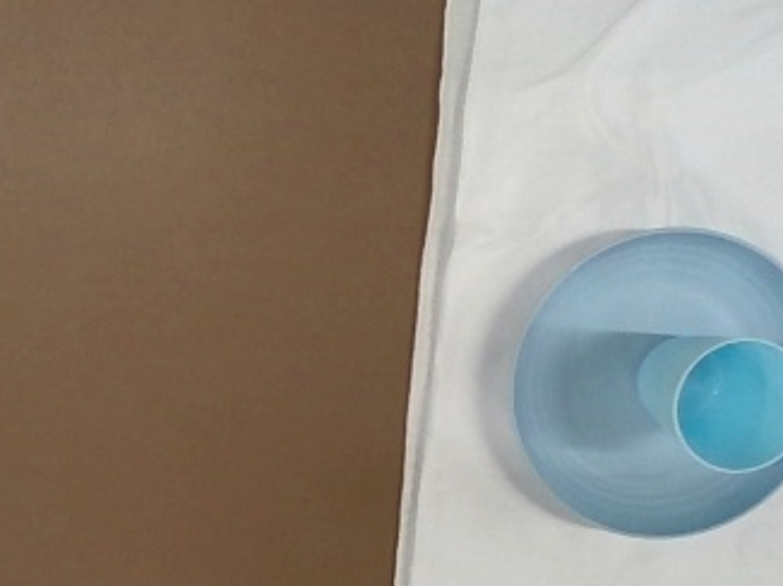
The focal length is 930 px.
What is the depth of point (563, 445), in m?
0.60
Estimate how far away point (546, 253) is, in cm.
59.1
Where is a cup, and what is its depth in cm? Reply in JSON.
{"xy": [728, 395], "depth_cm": 55.2}
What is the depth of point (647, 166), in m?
0.58
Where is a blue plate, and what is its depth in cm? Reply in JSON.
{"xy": [671, 282], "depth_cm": 58.7}
